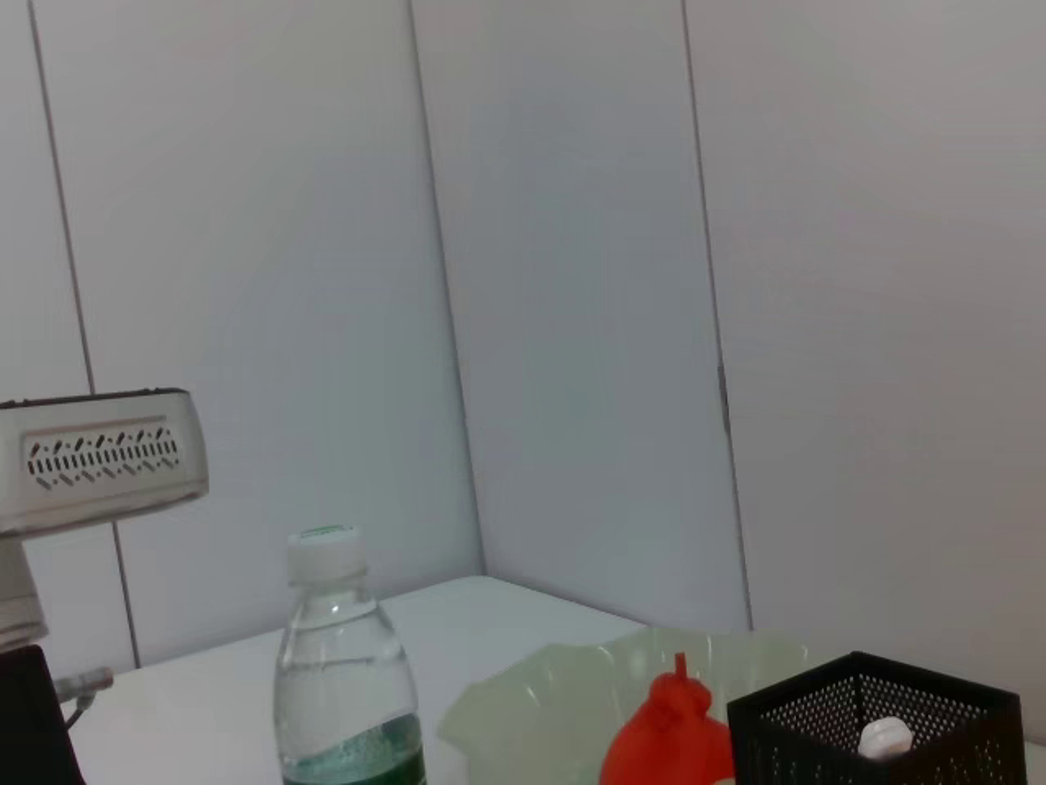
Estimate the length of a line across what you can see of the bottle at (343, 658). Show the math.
Actual size: about 5.4 cm
Edges: (275, 665), (405, 652)
Apparent size = sqrt((405 - 275)^2 + (665 - 652)^2) = 131 px
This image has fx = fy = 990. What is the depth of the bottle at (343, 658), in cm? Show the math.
Distance = focal length * actual size / apparent size = 990 * 5.4 / 131 = 40.8 cm
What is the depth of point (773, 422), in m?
0.654
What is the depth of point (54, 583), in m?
0.823
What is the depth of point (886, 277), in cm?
56.5
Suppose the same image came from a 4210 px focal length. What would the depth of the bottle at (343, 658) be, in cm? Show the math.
Distance = focal length * actual size / apparent size = 4210 * 5.4 / 131 = 173.5 cm
